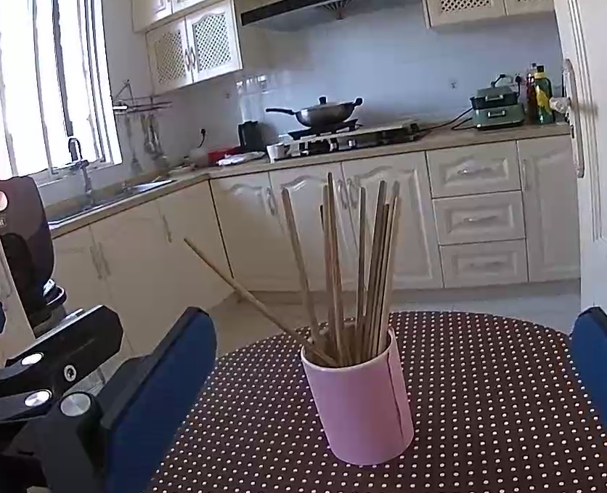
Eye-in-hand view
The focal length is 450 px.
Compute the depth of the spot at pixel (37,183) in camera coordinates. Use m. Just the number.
1.97
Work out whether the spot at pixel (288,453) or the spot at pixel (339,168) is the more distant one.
spot at pixel (339,168)
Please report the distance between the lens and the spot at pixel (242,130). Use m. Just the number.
2.55
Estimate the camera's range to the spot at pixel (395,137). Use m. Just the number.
2.02
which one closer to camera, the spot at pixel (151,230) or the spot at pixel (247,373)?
spot at pixel (247,373)
